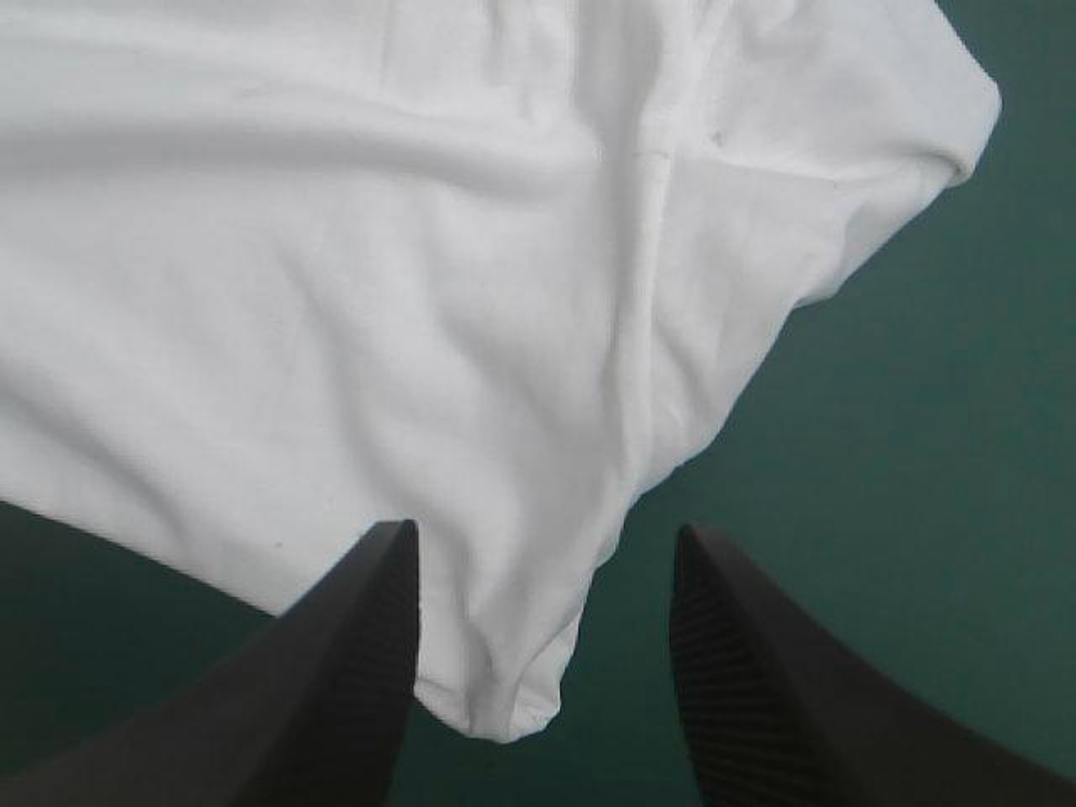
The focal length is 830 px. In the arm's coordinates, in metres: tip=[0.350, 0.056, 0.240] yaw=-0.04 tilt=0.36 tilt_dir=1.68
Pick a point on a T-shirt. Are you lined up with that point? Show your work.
T-shirt: at (505, 673)
Going straight down, the gripper lands at: (563, 458)
Gap right in the image ≈ -0.017 m
Gap up in the image ≈ -0.067 m
Image right, in the arm's axes = (cos(yaw), sin(yaw)) = (cos(-0.04), sin(-0.04)) = (0.999, -0.040)
Image up, in the arm's axes = (-sin(yaw), cos(yaw)) = (0.040, 0.999)
Move = gap right × image right + gap up × image up = -0.017 × (0.999, -0.040) + (-0.067) × (0.040, 0.999) = (-0.020, -0.066) m
New position = tip + move = (0.350, 0.056) + (-0.020, -0.066) = (0.330, -0.010) m
Distance to move = √((-0.020)² + (-0.066)²) = 0.069 m
Lined up (within 0.02 m)? 0.069 ≥ 0.02, so no
